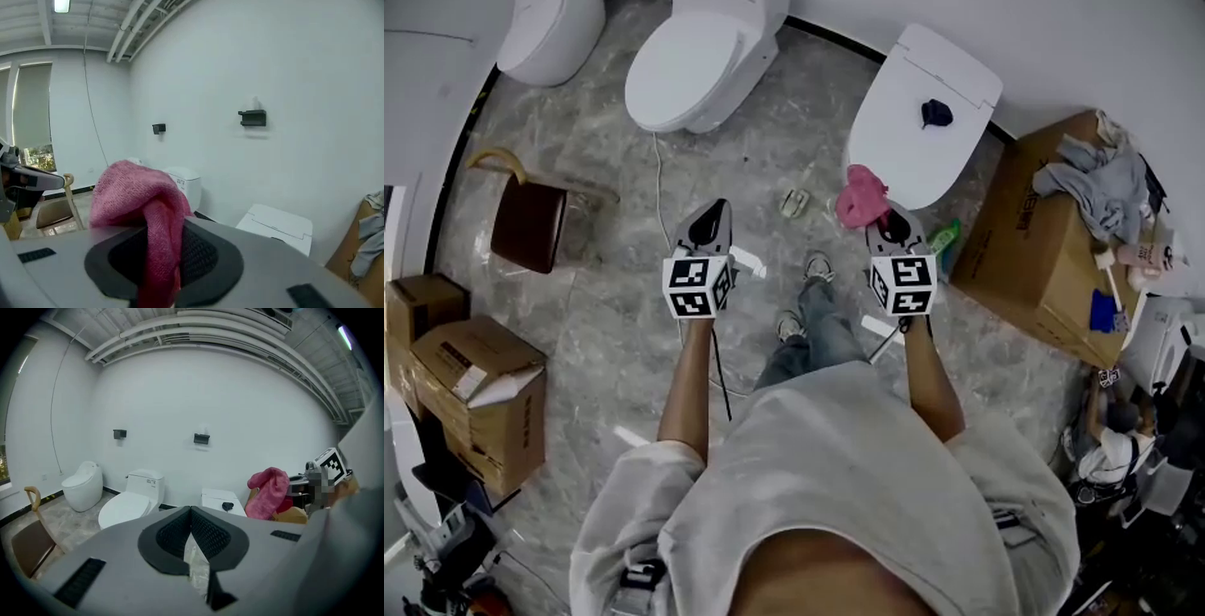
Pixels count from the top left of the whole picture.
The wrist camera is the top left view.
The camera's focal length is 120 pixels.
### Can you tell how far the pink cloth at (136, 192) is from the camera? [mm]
72

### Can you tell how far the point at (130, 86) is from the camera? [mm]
2036

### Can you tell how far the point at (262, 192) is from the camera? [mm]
835

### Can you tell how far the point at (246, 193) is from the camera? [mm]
922

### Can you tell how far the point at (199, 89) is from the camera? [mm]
1063

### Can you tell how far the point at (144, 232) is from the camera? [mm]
77

